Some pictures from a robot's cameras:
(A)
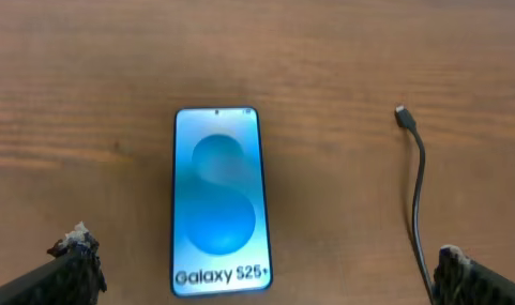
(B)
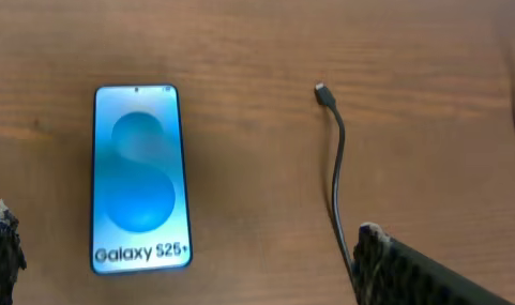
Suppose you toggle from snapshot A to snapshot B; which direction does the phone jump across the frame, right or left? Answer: left
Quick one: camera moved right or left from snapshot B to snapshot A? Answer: left
